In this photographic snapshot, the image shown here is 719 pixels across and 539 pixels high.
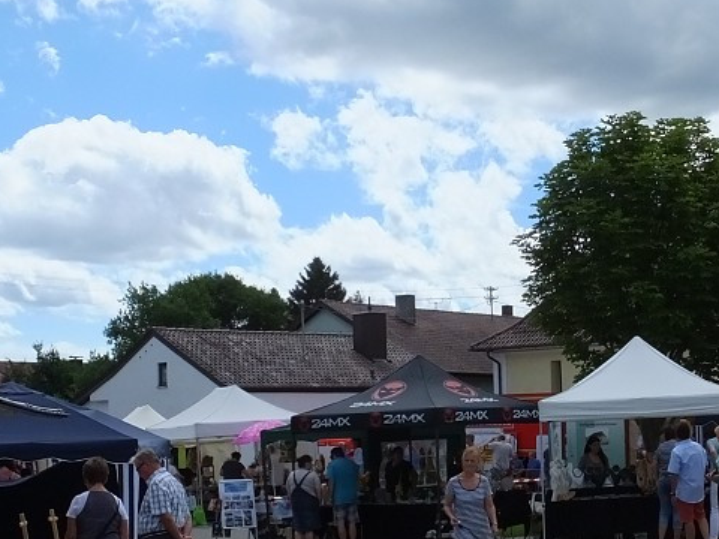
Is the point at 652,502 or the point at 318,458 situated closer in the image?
the point at 652,502

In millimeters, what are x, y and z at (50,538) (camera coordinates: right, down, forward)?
(-3452, 3007, 17801)

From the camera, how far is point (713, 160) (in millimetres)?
36937

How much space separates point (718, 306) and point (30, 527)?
22.5m

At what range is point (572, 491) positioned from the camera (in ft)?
79.0

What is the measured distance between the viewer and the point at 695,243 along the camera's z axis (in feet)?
118

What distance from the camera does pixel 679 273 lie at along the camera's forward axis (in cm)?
3588

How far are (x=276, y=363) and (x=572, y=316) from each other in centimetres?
3144

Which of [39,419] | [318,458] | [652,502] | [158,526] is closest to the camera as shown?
[158,526]

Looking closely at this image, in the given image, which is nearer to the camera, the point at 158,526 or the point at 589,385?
the point at 158,526

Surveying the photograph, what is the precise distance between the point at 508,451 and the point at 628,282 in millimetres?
7318

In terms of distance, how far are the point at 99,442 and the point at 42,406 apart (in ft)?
2.19

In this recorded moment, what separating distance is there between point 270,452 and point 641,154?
35.6ft

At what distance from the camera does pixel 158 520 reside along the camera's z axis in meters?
14.0

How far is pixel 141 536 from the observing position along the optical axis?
14145 mm

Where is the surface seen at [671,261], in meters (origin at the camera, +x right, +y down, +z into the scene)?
(7.09, -0.20, 35.85)

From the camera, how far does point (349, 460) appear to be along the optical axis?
1007 inches

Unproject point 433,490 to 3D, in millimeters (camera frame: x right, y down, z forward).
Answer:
(1248, 3729, 26622)

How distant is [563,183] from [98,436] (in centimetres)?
2213

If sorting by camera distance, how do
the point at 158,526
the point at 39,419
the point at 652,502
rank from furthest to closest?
1. the point at 652,502
2. the point at 39,419
3. the point at 158,526

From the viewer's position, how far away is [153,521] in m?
14.0

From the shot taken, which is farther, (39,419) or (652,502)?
(652,502)

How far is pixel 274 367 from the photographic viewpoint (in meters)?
66.7
